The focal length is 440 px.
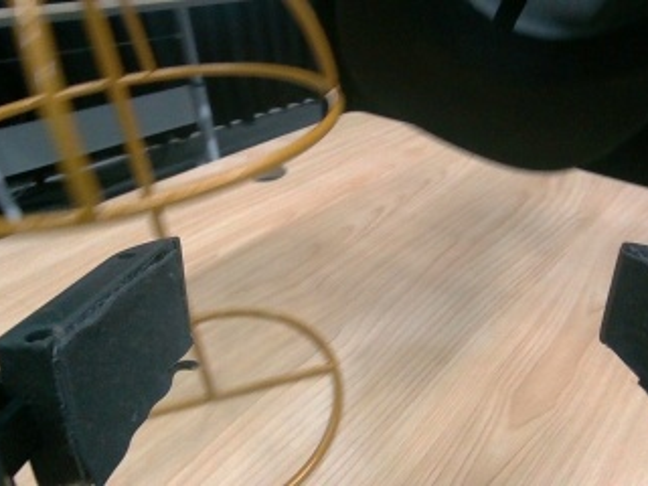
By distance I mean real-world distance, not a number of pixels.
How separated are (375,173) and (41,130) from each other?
1431 millimetres

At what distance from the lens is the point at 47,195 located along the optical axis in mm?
1880

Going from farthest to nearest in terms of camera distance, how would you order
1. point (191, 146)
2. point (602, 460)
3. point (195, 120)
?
point (191, 146) → point (195, 120) → point (602, 460)

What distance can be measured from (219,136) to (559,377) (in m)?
2.273

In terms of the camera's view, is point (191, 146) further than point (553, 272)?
Yes

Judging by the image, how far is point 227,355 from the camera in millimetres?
310

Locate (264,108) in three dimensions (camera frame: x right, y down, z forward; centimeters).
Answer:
(-33.2, -76.3, 252.0)

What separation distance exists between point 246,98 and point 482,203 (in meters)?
2.165

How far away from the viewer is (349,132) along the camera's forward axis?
0.661 meters

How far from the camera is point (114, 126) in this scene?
5.473ft

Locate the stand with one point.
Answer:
(55, 112)

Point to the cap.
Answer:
[491, 82]

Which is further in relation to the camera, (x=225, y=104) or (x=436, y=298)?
(x=225, y=104)

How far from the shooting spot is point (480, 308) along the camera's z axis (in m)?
0.329

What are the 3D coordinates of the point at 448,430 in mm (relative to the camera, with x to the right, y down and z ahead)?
(72, 108, 249)

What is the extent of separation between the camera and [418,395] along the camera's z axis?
0.886 ft

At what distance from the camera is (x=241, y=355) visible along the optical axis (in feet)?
1.014

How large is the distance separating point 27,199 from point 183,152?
2.166 feet

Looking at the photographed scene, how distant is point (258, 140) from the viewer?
227.8cm
